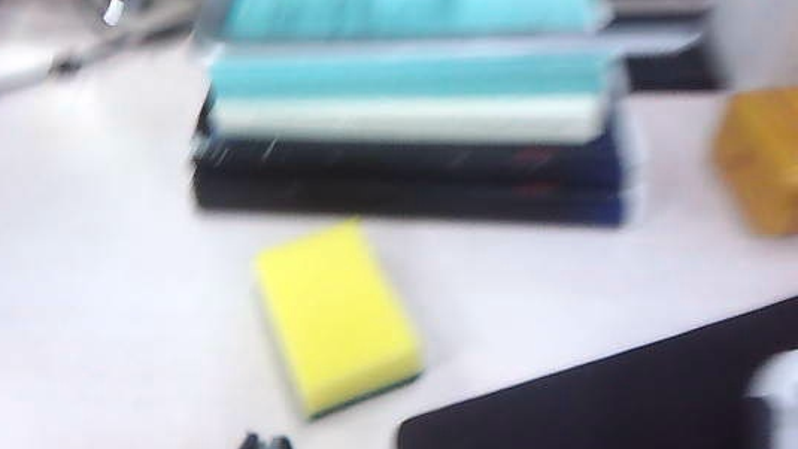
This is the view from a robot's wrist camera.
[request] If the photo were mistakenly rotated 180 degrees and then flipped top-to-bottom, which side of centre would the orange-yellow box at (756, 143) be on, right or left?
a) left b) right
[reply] a)
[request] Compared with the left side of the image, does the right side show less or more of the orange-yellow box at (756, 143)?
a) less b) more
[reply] b)
